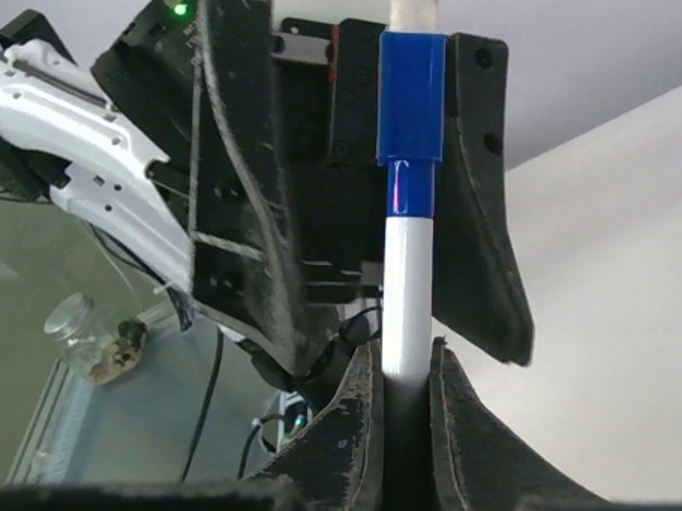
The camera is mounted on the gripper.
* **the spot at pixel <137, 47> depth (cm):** 28.2
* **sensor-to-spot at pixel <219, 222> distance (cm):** 21.1
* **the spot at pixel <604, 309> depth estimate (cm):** 56.3
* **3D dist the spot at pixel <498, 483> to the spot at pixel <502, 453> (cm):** 1.1
